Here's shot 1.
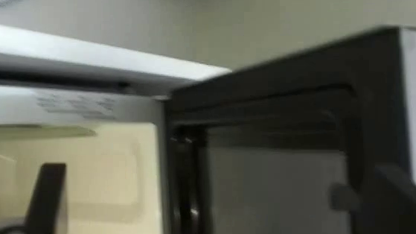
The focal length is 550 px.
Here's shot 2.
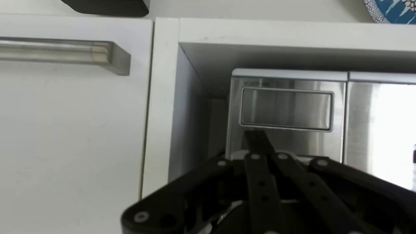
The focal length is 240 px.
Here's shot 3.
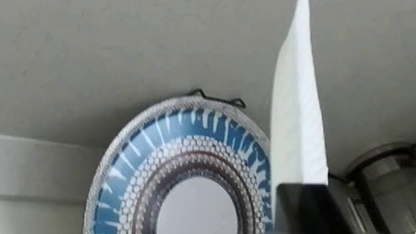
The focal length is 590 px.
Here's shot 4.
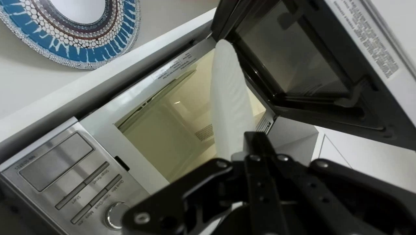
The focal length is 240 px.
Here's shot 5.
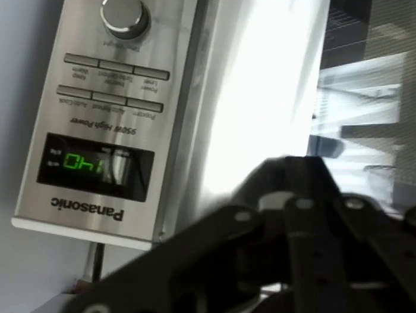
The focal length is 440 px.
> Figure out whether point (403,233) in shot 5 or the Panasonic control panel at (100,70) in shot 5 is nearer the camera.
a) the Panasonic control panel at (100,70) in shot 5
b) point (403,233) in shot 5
b) point (403,233) in shot 5
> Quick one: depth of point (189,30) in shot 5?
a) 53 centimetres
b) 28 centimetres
b) 28 centimetres
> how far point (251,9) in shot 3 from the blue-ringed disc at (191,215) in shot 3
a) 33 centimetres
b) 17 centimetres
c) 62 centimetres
a) 33 centimetres
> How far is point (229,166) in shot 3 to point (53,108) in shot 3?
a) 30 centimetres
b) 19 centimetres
a) 30 centimetres
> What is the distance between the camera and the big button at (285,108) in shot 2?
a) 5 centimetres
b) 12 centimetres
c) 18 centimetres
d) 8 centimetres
c) 18 centimetres
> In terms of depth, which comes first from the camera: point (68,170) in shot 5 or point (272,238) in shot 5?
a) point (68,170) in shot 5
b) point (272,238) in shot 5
b) point (272,238) in shot 5
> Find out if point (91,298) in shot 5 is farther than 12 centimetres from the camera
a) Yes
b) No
b) No
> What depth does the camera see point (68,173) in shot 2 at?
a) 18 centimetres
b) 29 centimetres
a) 18 centimetres
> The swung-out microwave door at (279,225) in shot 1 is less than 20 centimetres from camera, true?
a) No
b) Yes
a) No
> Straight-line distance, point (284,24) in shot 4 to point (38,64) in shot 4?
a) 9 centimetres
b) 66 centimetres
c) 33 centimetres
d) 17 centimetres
b) 66 centimetres
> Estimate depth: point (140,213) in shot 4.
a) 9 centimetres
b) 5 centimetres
a) 9 centimetres
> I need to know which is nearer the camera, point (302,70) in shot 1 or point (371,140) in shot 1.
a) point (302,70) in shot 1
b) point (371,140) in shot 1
b) point (371,140) in shot 1
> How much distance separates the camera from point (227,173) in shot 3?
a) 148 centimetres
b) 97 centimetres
b) 97 centimetres
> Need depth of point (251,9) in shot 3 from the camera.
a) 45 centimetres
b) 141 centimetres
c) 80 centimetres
c) 80 centimetres
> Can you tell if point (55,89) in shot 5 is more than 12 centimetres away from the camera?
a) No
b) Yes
b) Yes
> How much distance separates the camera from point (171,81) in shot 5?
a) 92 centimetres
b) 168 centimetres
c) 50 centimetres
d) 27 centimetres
d) 27 centimetres
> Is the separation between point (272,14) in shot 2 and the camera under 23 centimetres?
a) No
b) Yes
a) No
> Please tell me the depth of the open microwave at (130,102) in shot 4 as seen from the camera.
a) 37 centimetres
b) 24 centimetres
a) 37 centimetres
